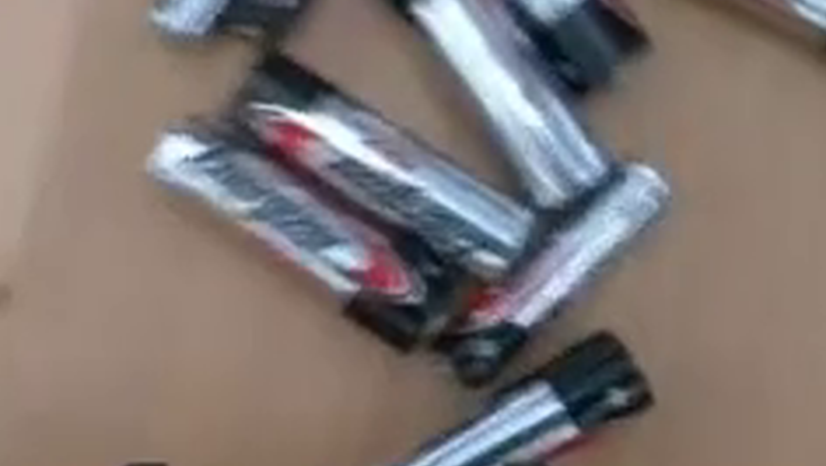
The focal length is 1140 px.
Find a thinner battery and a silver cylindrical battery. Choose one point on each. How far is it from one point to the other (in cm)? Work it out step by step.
Thinner battery: pixel (372, 268), depth ~ 17.2 cm
Silver cylindrical battery: pixel (582, 390), depth ~ 16.9 cm
Gap across the image ~ 3.6 cm
Depth gap = 17.2 - 16.9 = 0.3 cm
Distance = sqrt(gap across the image**2 + depth gap**2) = sqrt(3.6**2 + 0.3**2) = 3.6 cm
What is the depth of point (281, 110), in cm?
17.4
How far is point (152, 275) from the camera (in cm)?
18.6
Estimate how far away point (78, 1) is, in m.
0.188
